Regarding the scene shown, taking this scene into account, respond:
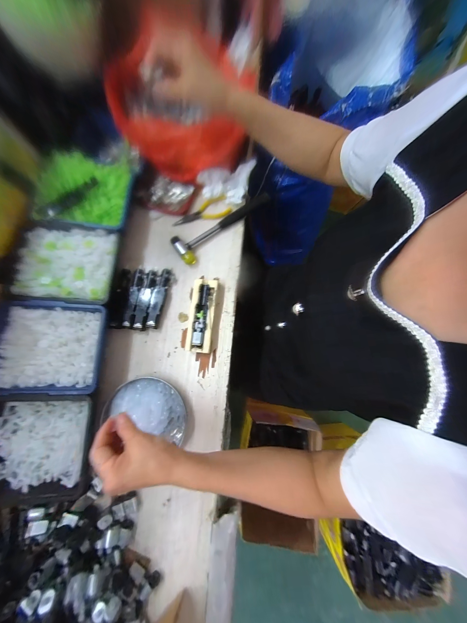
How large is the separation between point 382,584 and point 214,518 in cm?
61.4

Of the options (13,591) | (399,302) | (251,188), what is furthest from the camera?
(251,188)

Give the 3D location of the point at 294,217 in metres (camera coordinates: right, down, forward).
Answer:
(0.203, -0.310, 0.668)

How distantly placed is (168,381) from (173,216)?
349 millimetres

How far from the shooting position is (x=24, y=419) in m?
0.33

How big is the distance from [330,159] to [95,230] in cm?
43.7

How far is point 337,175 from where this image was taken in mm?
354

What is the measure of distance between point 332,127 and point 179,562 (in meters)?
0.73

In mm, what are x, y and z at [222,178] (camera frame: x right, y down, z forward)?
(-24, -291, 443)

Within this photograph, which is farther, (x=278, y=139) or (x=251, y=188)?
(x=251, y=188)

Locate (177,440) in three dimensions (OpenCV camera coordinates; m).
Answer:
(-0.099, 0.226, 0.356)

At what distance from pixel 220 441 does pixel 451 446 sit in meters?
0.31

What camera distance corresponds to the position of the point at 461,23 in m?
0.95

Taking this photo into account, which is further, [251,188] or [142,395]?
[251,188]

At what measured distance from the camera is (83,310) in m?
0.35

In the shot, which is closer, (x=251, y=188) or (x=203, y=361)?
(x=203, y=361)

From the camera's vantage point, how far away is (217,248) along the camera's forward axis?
0.43m

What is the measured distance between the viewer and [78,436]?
0.33 metres

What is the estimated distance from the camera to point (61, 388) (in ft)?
1.06

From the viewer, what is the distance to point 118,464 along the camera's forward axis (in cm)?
22.2

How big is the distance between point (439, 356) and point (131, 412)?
0.41 meters

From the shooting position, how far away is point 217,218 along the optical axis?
45.1 cm

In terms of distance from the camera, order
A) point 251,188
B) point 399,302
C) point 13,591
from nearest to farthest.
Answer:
point 399,302
point 13,591
point 251,188
